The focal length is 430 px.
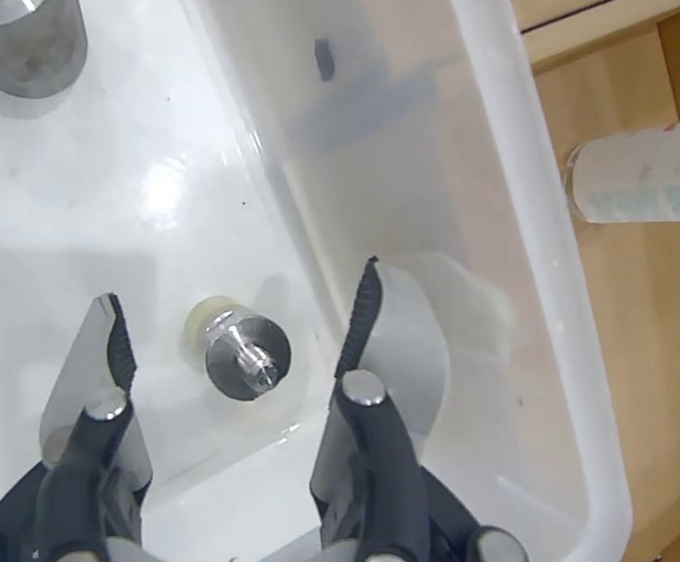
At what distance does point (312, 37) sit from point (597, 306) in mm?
205

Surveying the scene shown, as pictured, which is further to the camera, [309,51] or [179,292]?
[179,292]

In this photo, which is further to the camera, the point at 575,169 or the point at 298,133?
the point at 575,169

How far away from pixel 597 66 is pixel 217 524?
0.272 meters

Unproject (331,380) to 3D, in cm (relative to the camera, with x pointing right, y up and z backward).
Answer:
(-0.5, -4.2, -18.0)

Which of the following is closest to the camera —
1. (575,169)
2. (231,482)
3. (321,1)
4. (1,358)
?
(321,1)

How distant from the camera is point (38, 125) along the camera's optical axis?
0.125 meters

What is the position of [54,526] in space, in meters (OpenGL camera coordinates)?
(-0.044, -0.038, -0.056)

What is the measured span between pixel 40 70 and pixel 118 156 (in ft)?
0.116

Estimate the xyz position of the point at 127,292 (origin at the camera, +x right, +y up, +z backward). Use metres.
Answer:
(-0.077, -0.004, -0.142)

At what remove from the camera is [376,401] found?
0.089 metres

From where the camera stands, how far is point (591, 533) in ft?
0.340

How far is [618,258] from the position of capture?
24.4cm

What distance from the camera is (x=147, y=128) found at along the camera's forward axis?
14.1cm

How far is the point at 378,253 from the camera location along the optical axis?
134mm

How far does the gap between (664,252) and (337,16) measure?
243mm

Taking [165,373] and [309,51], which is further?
[165,373]

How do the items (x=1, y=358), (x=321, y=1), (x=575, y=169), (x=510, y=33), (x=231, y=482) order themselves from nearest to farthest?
(x=510, y=33)
(x=321, y=1)
(x=1, y=358)
(x=231, y=482)
(x=575, y=169)

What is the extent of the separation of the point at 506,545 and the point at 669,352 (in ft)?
0.841

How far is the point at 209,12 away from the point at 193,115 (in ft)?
0.117

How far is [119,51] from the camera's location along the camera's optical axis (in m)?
0.134

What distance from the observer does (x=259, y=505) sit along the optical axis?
171 mm

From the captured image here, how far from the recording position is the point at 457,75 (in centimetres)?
8.0
